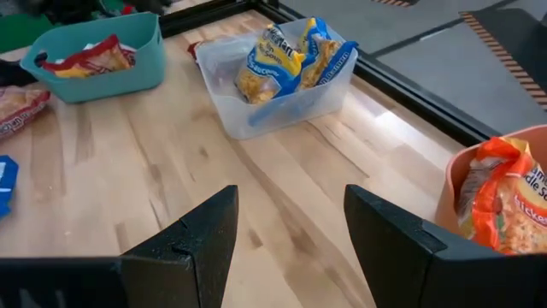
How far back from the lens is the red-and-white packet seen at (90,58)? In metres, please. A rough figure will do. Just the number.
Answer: 0.40
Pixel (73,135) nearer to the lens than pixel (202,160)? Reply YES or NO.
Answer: NO.
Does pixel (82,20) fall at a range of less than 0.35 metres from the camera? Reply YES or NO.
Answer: NO.
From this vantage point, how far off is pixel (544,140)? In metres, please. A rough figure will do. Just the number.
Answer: 0.25
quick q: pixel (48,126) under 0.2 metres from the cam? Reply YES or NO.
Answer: NO.
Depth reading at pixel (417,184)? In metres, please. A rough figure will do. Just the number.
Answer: 0.31
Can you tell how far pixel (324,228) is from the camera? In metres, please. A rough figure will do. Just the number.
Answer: 0.28
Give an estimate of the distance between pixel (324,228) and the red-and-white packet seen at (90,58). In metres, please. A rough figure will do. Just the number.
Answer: 0.40
